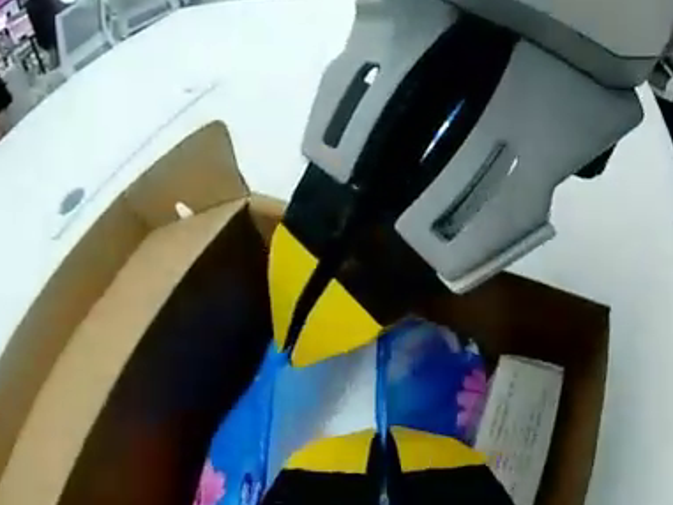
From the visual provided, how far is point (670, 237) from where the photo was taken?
21.6 cm

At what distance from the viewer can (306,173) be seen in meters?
0.113

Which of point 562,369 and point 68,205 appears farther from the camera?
point 68,205

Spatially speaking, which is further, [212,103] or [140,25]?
[140,25]

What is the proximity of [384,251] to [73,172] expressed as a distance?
0.460 metres

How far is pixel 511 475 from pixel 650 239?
0.242 m

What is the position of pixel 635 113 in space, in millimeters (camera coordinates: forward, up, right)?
(55, 30, 60)

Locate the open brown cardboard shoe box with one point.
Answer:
(73, 428)

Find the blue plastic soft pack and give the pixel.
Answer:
[258, 419]

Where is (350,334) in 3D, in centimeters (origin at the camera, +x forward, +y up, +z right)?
(10.7, -2.4, 0.4)

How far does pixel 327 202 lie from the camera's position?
109mm

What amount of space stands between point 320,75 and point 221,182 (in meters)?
0.304

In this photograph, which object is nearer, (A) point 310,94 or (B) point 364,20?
(B) point 364,20

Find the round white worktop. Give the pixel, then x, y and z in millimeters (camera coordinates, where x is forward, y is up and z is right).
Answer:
(126, 92), at (503, 259, -352)

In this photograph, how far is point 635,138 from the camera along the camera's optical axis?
297 millimetres

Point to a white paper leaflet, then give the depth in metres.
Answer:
[521,419], 0.110 metres

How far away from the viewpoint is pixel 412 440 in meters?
0.094

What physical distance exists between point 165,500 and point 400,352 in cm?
13.4

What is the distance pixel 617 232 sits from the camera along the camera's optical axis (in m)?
0.227

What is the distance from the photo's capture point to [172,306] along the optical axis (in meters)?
0.132

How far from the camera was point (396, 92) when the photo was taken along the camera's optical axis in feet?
0.297
